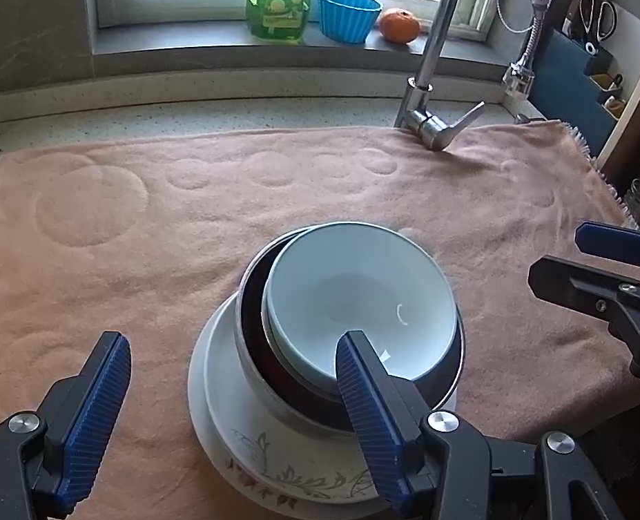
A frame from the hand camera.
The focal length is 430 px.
1. Please report the distance between the lens and point column 61, row 1. Use cm. Return JSON.
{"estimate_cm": 40.3}
2. Is distance camera to point column 222, row 449 smaller than 50 centimetres? Return JSON.
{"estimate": true}
3. Which of point column 261, row 262 and point column 443, row 14 is the camera farther from? Return JSON.
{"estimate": "point column 443, row 14"}
4. Please compute the straight-line distance between point column 61, row 1 and point column 261, row 262. Use cm. Return JSON.
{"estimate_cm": 47.0}
5. Give me the range from the camera to point column 509, row 278. Use cm. Return JSON.
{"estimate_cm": 45.0}
6. Compare point column 74, row 429 with point column 236, row 211: which one is closer to the camera? Return JSON.
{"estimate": "point column 74, row 429"}
